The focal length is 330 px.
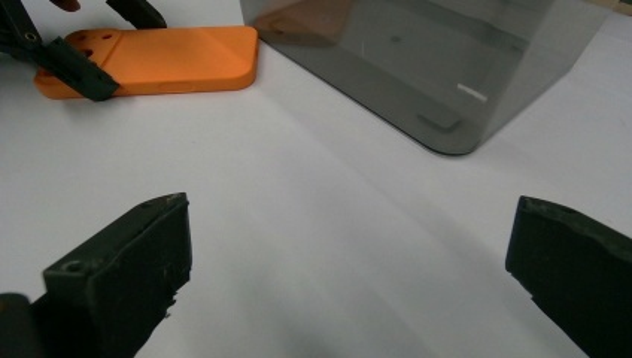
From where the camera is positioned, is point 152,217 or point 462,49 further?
point 462,49

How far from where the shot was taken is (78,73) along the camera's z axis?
20.5 cm

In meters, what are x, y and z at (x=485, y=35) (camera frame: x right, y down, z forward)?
(0.072, -0.061, 0.137)

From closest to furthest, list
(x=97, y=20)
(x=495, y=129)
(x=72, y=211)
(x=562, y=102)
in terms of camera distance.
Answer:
1. (x=72, y=211)
2. (x=495, y=129)
3. (x=562, y=102)
4. (x=97, y=20)

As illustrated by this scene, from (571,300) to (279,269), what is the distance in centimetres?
10.4

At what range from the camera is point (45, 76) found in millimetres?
218

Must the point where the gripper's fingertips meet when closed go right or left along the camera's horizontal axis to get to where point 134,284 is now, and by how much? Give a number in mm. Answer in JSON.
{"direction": "left", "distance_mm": 45}

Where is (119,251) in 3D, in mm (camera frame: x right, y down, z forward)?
(-36, 14, 60)

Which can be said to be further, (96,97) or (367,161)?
(96,97)

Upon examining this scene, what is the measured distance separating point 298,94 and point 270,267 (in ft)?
0.416

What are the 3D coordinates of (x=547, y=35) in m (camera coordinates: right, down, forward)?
(0.107, -0.066, 0.148)

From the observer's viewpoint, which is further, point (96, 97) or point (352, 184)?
point (96, 97)

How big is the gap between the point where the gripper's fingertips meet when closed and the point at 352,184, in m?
0.063

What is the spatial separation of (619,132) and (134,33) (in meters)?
0.349

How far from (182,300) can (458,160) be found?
0.158 meters

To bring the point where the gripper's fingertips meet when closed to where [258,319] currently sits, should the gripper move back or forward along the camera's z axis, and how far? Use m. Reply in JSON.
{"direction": "forward", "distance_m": 0.019}

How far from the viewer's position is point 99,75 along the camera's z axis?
212 millimetres

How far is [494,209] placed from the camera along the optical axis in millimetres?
163

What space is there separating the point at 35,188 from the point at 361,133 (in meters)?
0.187

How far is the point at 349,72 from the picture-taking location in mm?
207

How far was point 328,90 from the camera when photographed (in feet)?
0.746

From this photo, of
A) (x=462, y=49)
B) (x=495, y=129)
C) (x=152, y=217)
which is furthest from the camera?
(x=495, y=129)

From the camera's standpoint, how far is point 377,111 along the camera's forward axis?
0.206 metres

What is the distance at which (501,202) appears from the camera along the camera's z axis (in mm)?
165

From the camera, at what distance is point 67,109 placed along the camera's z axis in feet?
0.726

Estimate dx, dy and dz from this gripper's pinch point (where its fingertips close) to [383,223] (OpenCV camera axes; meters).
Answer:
(0.025, 0.015, 0.047)

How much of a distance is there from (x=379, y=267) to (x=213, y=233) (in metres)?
0.080
